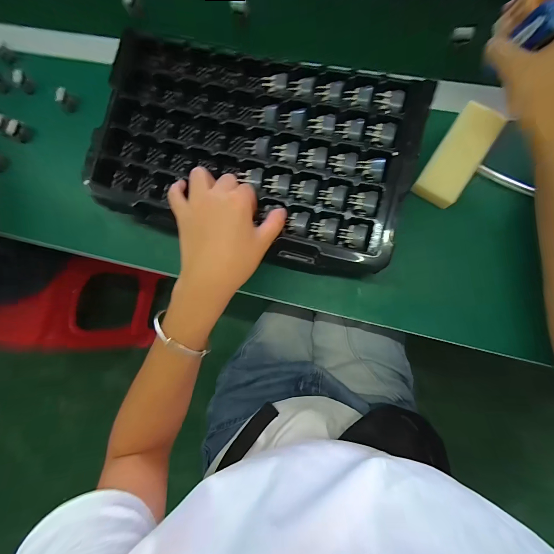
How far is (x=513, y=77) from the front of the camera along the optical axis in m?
0.29

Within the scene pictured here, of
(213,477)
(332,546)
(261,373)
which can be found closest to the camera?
(332,546)

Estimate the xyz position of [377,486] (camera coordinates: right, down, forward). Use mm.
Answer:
(85, 178, 238)

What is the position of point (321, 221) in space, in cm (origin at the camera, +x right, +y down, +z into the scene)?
(5.1, -6.4, 32.0)

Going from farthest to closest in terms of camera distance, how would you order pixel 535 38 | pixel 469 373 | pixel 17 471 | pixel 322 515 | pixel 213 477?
pixel 17 471, pixel 469 373, pixel 535 38, pixel 213 477, pixel 322 515

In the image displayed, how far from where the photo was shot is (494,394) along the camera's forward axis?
49.6 centimetres

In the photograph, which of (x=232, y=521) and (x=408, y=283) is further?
(x=408, y=283)

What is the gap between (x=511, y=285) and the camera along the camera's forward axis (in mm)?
324

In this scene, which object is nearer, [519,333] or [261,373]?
[519,333]

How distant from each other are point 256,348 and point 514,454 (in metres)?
0.46

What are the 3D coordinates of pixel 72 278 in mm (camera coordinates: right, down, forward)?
(-551, 3, 754)

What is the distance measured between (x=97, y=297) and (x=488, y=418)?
1.20m

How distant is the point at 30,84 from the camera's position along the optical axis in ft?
1.44

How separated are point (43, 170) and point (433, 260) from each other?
627 mm

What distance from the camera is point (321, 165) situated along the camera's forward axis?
0.31m

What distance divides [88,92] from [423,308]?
2.036 ft

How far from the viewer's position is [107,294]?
1069 mm

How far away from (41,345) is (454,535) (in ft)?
3.02

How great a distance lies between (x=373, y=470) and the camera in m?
0.26

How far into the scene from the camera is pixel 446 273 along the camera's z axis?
1.202 feet

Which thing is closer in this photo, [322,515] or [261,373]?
[322,515]

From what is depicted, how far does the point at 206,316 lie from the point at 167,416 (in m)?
0.13

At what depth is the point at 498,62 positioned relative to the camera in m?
0.30
